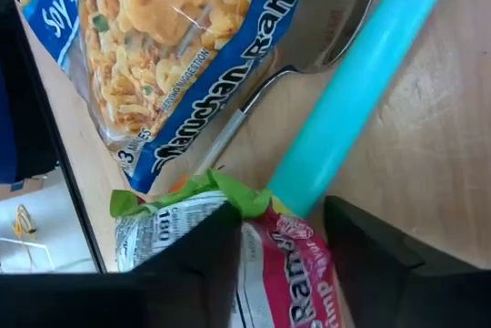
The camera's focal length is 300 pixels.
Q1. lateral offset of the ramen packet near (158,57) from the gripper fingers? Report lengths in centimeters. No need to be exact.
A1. For the ramen packet near (158,57): 4 cm left.

